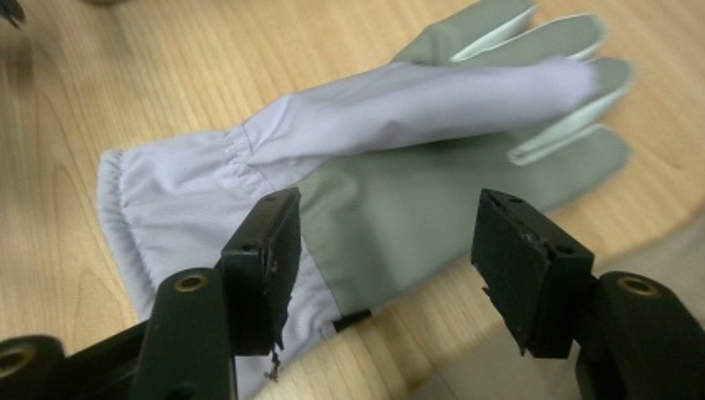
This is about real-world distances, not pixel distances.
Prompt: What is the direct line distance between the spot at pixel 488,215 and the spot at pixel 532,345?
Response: ~3.2 cm

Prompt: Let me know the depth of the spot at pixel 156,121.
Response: ~19.3 cm

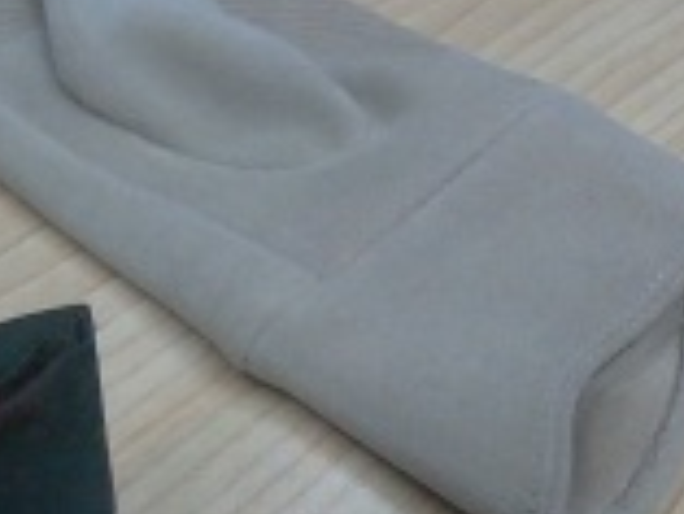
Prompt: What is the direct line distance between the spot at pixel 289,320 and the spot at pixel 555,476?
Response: ~5.2 cm

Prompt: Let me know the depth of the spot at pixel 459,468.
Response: ~13.2 cm

